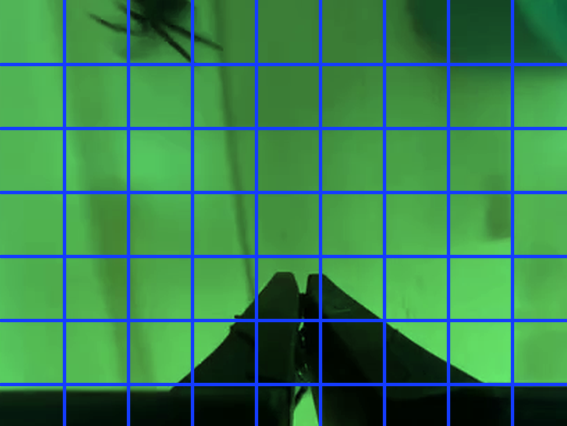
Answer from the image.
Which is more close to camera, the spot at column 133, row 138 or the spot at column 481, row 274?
The spot at column 133, row 138
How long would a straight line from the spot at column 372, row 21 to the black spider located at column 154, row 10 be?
About 2.4in
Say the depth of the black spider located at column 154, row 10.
About 4.9in
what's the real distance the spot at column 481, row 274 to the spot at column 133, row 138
About 4.6in
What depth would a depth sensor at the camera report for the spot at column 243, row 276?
About 5.5in
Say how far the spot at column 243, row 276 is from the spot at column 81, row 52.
About 3.1in
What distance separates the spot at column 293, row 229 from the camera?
About 5.5in
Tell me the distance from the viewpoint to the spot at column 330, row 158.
About 5.4in
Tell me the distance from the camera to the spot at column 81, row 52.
About 4.9in
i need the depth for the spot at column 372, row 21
About 5.2in
